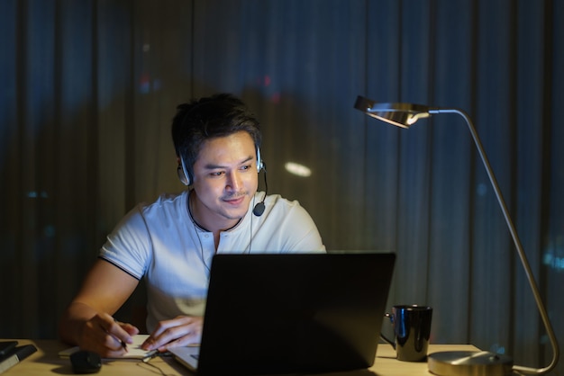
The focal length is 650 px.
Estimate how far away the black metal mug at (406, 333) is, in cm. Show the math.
Edges: (406, 304), (406, 361)
Physical span ≈ 12.9 cm
Span in pixels = 361 - 304 = 57 px
Distance from the camera = focal length × physical span / span in pixels = 650 × 12.9 / 57 = 147.1 cm
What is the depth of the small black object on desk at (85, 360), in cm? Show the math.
Edges: (70, 361), (101, 361)
Physical span ≈ 6.4 cm
Span in pixels = 101 - 70 = 31 px
Distance from the camera = focal length × physical span / span in pixels = 650 × 6.4 / 31 = 134.2 cm
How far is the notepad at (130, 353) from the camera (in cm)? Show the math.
Edges: (58, 354), (149, 336)
Physical span ≈ 21.5 cm
Span in pixels = √((149 - 58)² + (354 - 336)²) = 93 px
Distance from the camera = focal length × physical span / span in pixels = 650 × 21.5 / 93 = 150.3 cm
